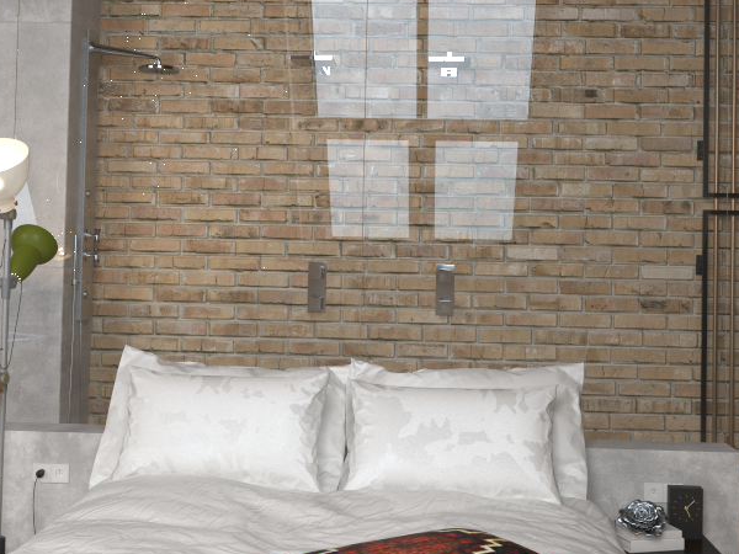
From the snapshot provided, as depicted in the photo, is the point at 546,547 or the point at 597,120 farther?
the point at 597,120

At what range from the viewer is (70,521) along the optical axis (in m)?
3.27

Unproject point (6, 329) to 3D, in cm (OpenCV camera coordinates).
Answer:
(-132, 19, 402)

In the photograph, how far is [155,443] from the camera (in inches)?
146

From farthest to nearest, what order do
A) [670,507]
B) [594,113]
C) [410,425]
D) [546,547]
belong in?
[594,113], [670,507], [410,425], [546,547]

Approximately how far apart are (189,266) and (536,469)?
5.24ft

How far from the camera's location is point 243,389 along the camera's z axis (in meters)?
3.79

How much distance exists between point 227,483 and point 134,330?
102cm

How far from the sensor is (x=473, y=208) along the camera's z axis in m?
4.26

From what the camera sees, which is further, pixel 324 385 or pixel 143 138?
pixel 143 138

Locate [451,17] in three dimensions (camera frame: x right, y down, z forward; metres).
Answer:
(0.32, -1.02, 4.25)

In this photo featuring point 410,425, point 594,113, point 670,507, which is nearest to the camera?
point 410,425

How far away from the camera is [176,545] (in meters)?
2.97

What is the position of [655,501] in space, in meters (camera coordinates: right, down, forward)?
(1.04, 0.82, 4.02)

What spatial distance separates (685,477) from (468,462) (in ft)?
3.01

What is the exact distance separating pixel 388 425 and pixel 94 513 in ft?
3.24

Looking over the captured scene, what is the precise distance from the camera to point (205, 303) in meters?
4.33

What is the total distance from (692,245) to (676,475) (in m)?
0.87

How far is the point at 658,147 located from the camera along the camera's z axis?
4207 millimetres

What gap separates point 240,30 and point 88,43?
620mm

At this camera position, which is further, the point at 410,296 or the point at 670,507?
the point at 410,296

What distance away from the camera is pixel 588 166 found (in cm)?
423

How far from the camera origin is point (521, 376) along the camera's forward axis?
3.97 meters
